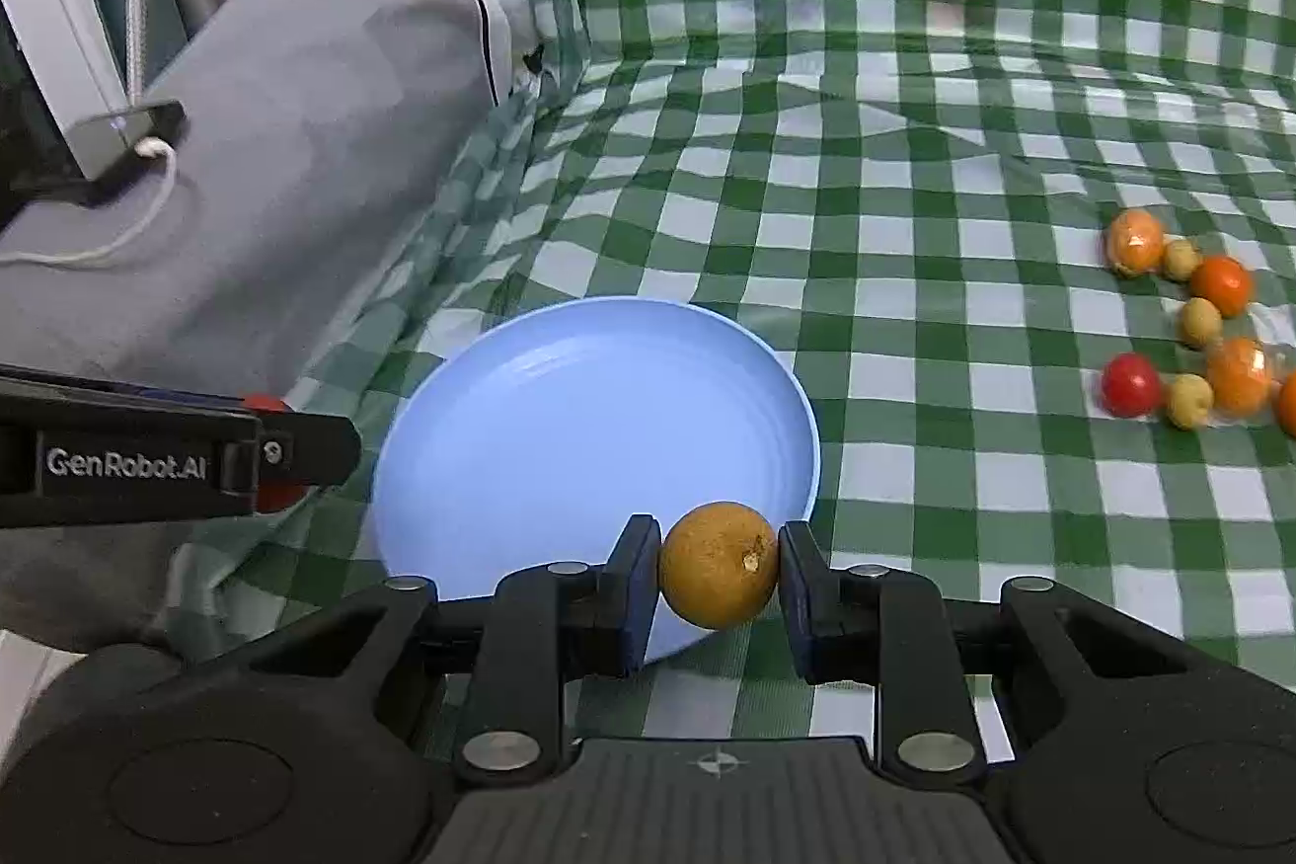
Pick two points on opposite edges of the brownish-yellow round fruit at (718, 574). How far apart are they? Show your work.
Real size ≈ 2.4 cm
Edge pixels: (718, 502), (718, 630)
Size in the image = 630 − 502 = 128 px
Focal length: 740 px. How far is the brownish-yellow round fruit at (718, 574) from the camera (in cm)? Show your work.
Depth = focal length × real size ÷ size in the image = 740 × 2.4 ÷ 128 = 13.9 cm
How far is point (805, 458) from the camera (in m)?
0.307
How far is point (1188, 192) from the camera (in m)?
0.435
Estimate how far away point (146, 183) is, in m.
0.288
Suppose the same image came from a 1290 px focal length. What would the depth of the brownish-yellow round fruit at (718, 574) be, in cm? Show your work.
Depth = focal length × real size ÷ size in the image = 1290 × 2.4 ÷ 128 = 24.2 cm
